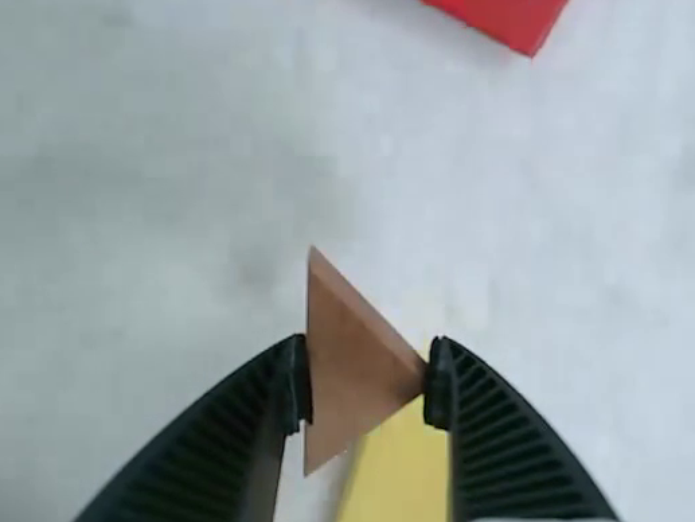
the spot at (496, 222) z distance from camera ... 5.8 inches.
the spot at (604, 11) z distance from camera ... 4.9 inches.
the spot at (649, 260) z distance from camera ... 5.9 inches.
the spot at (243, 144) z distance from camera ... 5.6 inches.
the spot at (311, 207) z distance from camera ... 5.8 inches.
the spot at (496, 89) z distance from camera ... 5.3 inches.
